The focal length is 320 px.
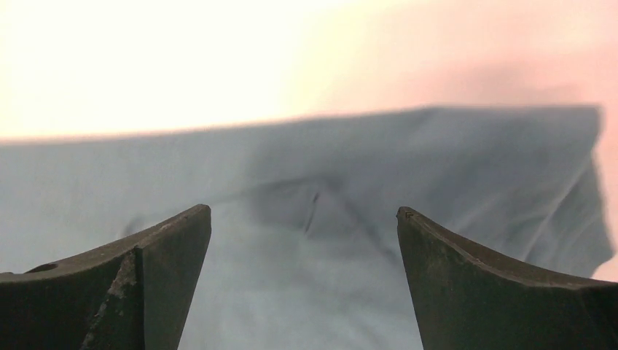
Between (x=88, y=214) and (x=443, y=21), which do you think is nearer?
(x=443, y=21)

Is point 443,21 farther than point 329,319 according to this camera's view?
No

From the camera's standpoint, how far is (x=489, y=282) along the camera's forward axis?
0.07 meters

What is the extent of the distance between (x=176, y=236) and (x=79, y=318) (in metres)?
0.05

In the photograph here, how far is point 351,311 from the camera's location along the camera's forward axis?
0.634ft

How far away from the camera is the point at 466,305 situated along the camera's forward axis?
0.265 ft

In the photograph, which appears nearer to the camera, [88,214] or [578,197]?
[578,197]

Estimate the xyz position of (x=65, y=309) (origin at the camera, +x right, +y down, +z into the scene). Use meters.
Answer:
(-0.050, 0.027, 0.063)

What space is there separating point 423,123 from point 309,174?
7.1 cm

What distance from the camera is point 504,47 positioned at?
173 mm

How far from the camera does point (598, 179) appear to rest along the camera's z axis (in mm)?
176

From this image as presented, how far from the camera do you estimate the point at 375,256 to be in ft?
0.62

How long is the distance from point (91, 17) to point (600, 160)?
12.01 inches

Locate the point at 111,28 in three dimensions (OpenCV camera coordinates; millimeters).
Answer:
(-121, -86, 186)

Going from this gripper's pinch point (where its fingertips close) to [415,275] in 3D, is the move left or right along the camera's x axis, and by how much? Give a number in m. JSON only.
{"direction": "right", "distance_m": 0.045}

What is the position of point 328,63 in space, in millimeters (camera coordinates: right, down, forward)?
(8, -63, 180)

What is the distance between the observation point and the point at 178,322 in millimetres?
115

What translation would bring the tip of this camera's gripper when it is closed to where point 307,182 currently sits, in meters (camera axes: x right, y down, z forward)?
(0.001, -0.013, 0.038)

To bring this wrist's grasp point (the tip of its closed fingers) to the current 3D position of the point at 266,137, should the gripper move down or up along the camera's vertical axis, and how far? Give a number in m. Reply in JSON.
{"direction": "up", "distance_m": 0.040}

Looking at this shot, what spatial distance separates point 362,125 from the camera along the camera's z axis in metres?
0.18

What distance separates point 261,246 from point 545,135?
0.17 meters

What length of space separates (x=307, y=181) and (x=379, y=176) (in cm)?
4.2

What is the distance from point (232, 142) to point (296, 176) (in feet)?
0.14

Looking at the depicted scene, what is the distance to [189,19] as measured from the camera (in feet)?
0.60

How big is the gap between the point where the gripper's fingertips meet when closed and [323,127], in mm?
58
